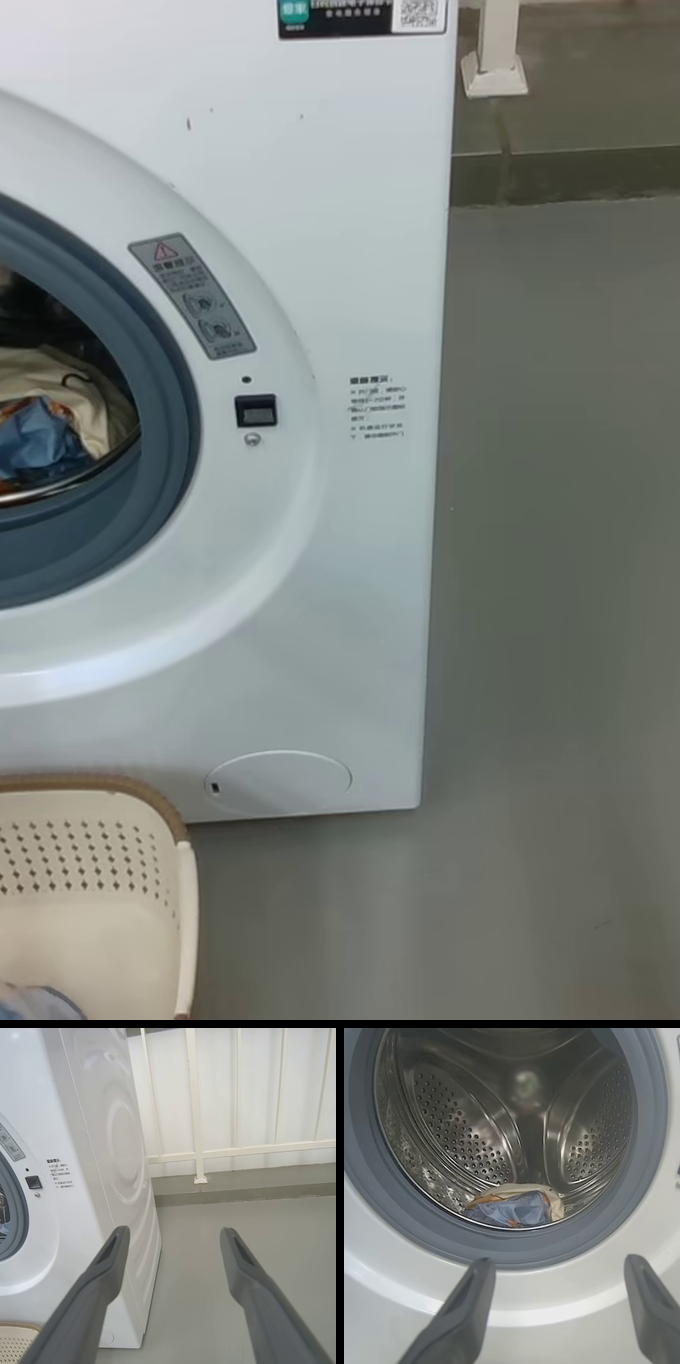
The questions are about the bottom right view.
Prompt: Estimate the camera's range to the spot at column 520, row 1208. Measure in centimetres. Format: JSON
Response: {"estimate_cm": 49.1}

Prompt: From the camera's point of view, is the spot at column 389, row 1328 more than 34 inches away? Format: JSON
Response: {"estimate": false}

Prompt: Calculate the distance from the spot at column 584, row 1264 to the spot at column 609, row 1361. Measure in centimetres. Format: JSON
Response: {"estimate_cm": 15.9}

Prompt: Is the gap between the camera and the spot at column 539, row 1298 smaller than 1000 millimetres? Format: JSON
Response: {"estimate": true}

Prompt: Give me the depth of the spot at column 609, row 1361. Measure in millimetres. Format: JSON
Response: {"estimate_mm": 429}

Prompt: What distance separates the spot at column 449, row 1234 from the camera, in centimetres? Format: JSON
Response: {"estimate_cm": 40.3}

